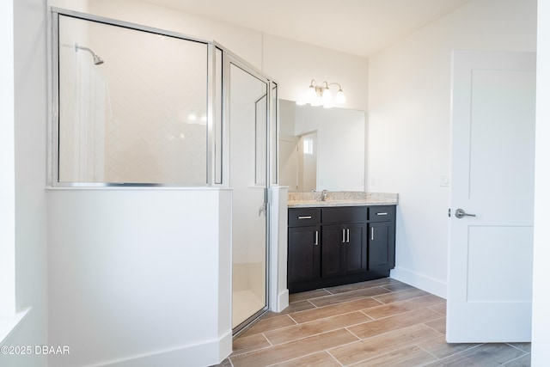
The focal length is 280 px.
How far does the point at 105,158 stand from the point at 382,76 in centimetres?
328

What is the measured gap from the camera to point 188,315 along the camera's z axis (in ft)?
5.57

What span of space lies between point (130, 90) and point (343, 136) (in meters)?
2.51

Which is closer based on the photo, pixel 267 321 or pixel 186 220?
pixel 186 220

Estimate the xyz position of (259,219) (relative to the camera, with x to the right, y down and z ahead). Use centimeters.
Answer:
(-14, 31, 244)

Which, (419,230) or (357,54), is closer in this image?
(419,230)

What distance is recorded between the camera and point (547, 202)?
1.20 metres

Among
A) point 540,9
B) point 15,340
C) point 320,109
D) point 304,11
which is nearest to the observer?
point 15,340

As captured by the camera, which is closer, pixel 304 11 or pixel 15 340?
pixel 15 340

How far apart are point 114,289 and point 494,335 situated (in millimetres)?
2521

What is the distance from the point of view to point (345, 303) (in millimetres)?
2666

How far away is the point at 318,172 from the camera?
3.52 meters

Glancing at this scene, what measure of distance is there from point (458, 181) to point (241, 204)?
1.60 m

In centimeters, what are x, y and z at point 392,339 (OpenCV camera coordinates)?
(85, 112, 205)

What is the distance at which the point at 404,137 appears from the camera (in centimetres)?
331

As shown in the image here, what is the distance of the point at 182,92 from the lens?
2.47m

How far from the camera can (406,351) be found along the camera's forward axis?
1888 millimetres

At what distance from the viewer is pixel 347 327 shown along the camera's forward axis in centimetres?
221

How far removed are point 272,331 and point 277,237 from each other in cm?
73

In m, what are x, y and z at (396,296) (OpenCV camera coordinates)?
(1.23, 1.14, 2.87)

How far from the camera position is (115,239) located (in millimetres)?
1573

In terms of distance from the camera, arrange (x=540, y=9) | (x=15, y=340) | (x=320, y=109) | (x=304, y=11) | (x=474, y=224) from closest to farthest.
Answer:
(x=15, y=340) → (x=540, y=9) → (x=474, y=224) → (x=304, y=11) → (x=320, y=109)

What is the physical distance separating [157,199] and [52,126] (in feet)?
2.13
